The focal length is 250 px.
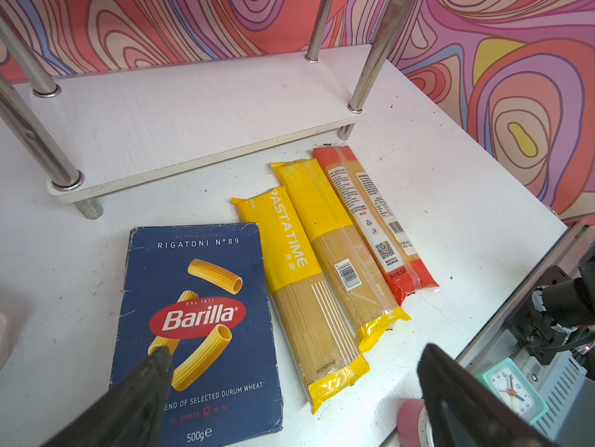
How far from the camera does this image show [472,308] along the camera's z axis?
0.406 m

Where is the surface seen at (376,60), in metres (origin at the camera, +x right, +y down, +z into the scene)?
(0.128, -0.247, 0.403)

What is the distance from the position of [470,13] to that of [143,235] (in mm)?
855

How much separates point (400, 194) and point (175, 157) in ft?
1.312

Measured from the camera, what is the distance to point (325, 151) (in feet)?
1.521

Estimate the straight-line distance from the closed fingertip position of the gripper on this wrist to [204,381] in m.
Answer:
0.171

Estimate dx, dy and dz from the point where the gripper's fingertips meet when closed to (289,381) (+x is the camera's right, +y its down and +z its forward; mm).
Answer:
(-7, 125, 204)

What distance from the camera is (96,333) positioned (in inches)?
10.93

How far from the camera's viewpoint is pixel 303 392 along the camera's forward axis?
297mm

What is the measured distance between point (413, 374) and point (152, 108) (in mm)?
510

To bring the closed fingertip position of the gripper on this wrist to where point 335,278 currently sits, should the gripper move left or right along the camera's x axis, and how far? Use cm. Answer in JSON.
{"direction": "right", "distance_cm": 5.6}

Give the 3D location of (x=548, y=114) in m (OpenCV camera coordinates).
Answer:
(0.566, -0.229, 0.567)

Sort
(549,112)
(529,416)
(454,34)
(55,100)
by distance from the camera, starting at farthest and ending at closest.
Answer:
(454,34) → (549,112) → (55,100) → (529,416)

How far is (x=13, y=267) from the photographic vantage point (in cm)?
28.9

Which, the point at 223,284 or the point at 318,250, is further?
the point at 318,250

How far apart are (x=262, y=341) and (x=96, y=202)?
10.95 inches

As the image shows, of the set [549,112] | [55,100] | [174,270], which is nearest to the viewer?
[174,270]

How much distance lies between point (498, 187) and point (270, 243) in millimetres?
559

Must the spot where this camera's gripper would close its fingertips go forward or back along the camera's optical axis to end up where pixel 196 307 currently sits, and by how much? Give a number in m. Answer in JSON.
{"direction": "forward", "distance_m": 0.155}

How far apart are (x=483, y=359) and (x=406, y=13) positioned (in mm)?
475

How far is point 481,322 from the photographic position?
39.9 centimetres

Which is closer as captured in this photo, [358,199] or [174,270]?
[174,270]

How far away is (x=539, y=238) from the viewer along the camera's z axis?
0.522 meters

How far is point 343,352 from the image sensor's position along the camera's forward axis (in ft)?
0.997

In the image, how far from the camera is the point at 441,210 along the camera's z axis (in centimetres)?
49.7

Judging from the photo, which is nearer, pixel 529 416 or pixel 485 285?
pixel 529 416

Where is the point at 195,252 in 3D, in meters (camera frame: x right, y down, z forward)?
(-0.114, 0.030, 0.279)
